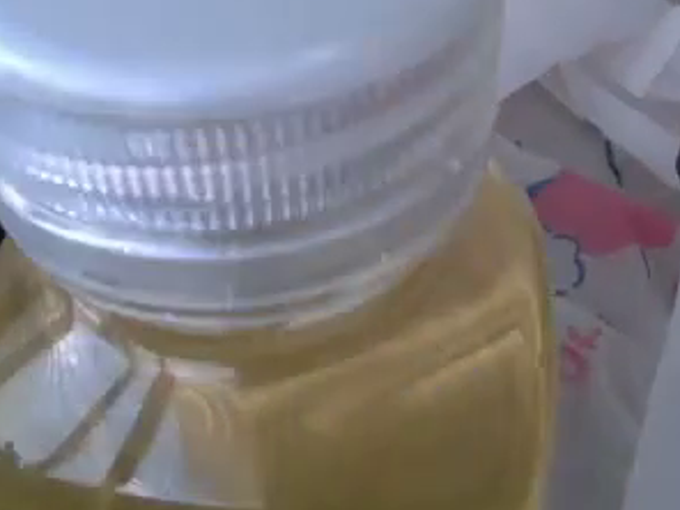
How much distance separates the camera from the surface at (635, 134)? 22.7 centimetres
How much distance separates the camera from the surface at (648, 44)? 22.7 centimetres
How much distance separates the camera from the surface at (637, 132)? 22.6 centimetres
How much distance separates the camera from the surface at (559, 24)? 21.9 centimetres
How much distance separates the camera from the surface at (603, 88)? 23.1 centimetres
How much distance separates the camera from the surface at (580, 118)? 23.2 centimetres
